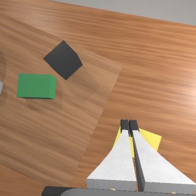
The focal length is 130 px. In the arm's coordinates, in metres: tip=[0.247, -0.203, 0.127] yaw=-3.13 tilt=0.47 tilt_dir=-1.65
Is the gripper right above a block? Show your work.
Block: at (63, 60)
Going straight down, the gripper lands at: (126, 121)
Offset right in the image ~ -0.088 m
Offset up in the image ~ 0.077 m
Image right, in the arm's axes = (cos(yaw), sin(yaw)) = (cos(-3.13), sin(-3.13)) = (-1.000, -0.012)
Image up, in the arm's axes = (-sin(yaw), cos(yaw)) = (0.012, -1.000)
Move = offset right * image right + offset up * image up = -0.088 * (-1.000, -0.012) + 0.077 * (0.012, -1.000) = (0.089, -0.076) m
New position = tip + move = (0.247, -0.203) + (0.089, -0.076) = (0.336, -0.279) m
Distance to move = sqrt(0.089**2 + (-0.076)**2) = 0.117 m
Lined up (within 0.02 m)? 0.117 >= 0.02, so no
